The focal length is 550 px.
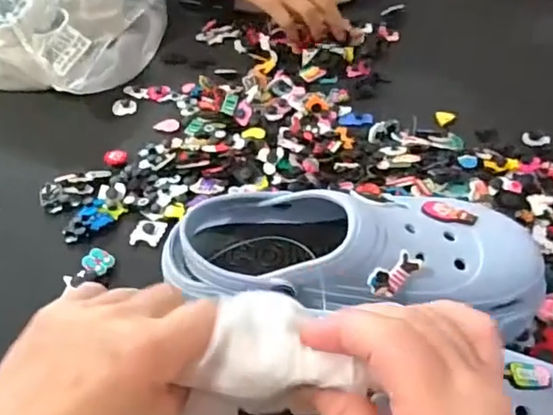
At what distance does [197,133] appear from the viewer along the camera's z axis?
1.990 feet

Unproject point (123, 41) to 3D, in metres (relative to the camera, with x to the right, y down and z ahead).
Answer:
(-0.203, -0.216, 0.719)

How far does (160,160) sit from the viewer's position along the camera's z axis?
58.5cm

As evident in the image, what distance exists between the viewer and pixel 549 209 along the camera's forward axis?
540 mm

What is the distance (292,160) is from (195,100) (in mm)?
160

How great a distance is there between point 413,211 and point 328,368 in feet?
0.658

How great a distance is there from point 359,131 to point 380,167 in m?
0.082

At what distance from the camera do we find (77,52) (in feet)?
2.077

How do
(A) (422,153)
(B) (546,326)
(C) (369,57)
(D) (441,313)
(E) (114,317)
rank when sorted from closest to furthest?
(E) (114,317) < (D) (441,313) < (B) (546,326) < (A) (422,153) < (C) (369,57)

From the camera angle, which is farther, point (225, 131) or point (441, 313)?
point (225, 131)

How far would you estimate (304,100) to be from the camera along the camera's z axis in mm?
658

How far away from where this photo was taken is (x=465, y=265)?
372 millimetres

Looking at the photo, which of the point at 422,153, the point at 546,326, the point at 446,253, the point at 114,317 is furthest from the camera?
the point at 422,153

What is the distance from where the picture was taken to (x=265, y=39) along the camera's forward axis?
2.387ft

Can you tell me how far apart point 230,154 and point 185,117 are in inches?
3.53

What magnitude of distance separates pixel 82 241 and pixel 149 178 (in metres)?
0.098

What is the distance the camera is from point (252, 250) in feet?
1.390

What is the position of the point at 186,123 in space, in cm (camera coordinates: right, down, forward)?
(-10.4, -9.5, 62.6)

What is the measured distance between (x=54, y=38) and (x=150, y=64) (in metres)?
0.139

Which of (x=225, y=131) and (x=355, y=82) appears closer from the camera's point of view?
(x=225, y=131)

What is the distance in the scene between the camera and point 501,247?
15.06 inches

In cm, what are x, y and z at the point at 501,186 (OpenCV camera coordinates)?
(20.9, -1.9, 55.7)
